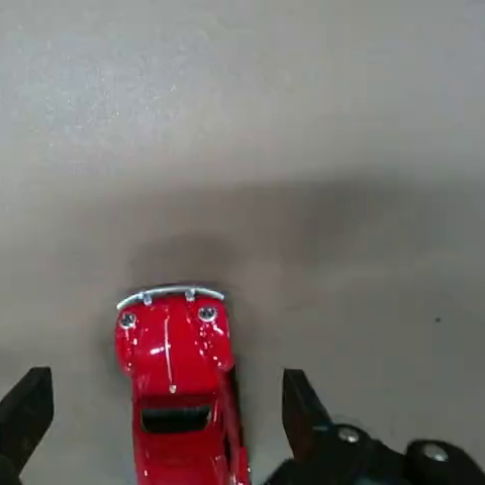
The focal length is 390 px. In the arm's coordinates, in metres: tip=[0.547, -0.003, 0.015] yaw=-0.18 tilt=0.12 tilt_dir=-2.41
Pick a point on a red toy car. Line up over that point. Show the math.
Red toy car: pixel (180, 388)
Where the gripper would land: (169, 375)
Error right in the image ≈ 0.005 m
Error up in the image ≈ 0.002 m
Image right, in the arm's axes = (cos(yaw), sin(yaw)) = (cos(-0.18), sin(-0.18)) = (0.984, -0.179)
Image up, in the arm's axes = (-sin(yaw), cos(yaw)) = (0.179, 0.984)
Move = error right × image right + error up × image up = 0.005 × (0.984, -0.179) + 0.002 × (0.179, 0.984) = (0.005, 0.001) m
Goal = tip + move = (0.547, -0.003) + (0.005, 0.001) = (0.552, -0.002) m
Distance to move = √(0.005² + 0.001²) = 0.005 m
Lined up to begin with (within 0.02 m)? 0.005 < 0.02, so yes
